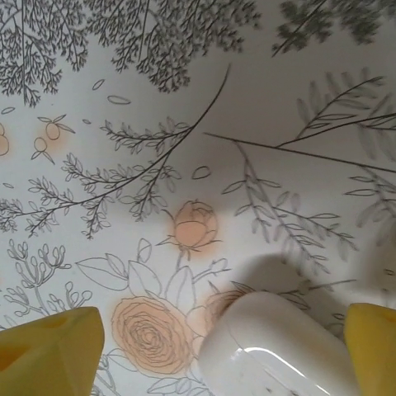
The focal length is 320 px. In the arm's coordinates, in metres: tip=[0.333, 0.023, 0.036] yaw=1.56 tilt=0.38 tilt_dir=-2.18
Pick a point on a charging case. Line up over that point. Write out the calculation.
Charging case: at (276, 355)
Going straight down, the gripper lands at: (242, 287)
Error right in the picture: about 0.014 m
Error up in the picture: about -0.013 m
Picture right, in the arm's axes = (cos(yaw), sin(yaw)) = (cos(1.56), sin(1.56)) = (0.011, 1.000)
Picture up, in the arm's axes = (-sin(yaw), cos(yaw)) = (-1.000, 0.011)
Move = error right * picture right + error up * picture up = 0.014 * (0.011, 1.000) + (-0.013) * (-1.000, 0.011) = (0.013, 0.014) m
New position = tip + move = (0.333, 0.023) + (0.013, 0.014) = (0.346, 0.037) m
Length of the move = sqrt(0.013^2 + 0.014^2) = 0.019 m
Lined up to begin with (within 0.02 m)? 0.019 < 0.02, so yes
